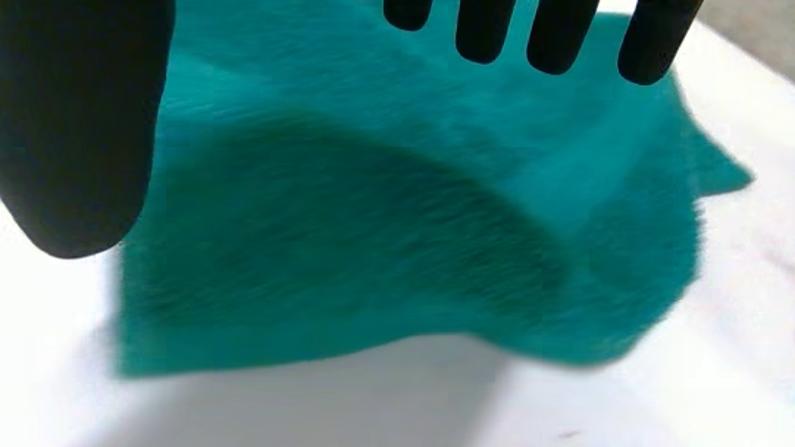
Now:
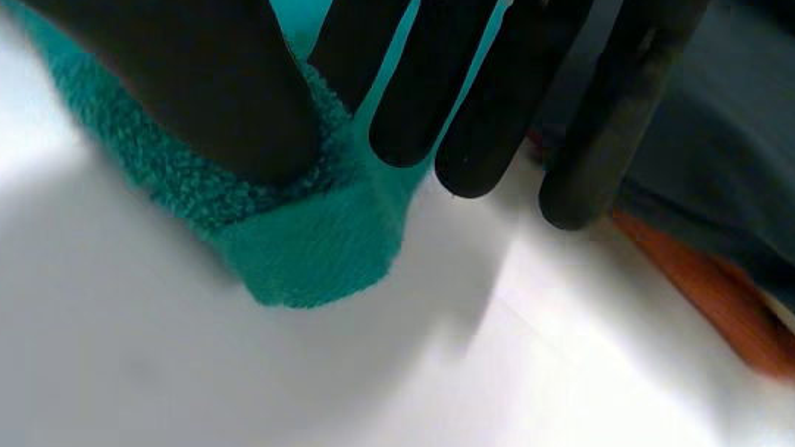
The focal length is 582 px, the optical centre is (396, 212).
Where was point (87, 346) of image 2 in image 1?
out of view
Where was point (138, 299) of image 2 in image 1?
out of view
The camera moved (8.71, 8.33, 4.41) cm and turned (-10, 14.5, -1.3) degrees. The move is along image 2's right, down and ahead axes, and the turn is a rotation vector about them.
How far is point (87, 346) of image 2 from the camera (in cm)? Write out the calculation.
Match in image 1: out of view, so can't triangulate
Depth ≈ 10.7 cm
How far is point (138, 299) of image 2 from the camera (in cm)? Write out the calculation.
Match in image 1: out of view, so can't triangulate
Depth ≈ 11.7 cm
